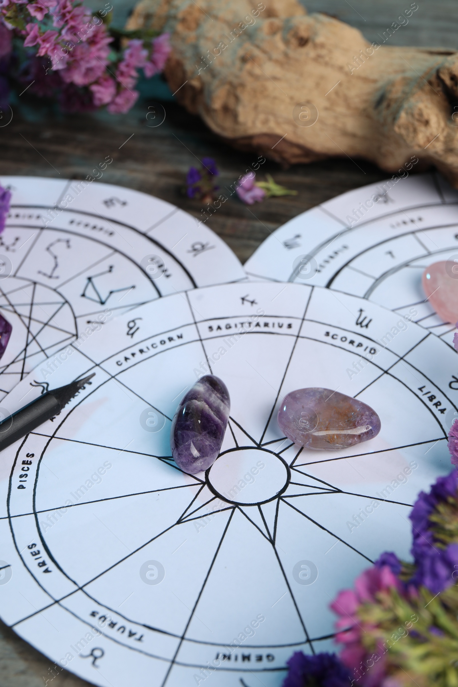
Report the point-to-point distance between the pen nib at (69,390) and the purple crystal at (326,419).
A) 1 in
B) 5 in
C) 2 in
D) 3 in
D) 3 in
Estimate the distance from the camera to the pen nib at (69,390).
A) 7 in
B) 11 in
B) 11 in
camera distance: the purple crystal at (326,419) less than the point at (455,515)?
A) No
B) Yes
A) No
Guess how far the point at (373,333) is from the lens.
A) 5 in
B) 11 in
B) 11 in
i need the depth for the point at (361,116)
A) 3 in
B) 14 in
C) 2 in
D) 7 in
B) 14 in
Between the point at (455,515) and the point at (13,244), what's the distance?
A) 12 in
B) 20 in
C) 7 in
C) 7 in
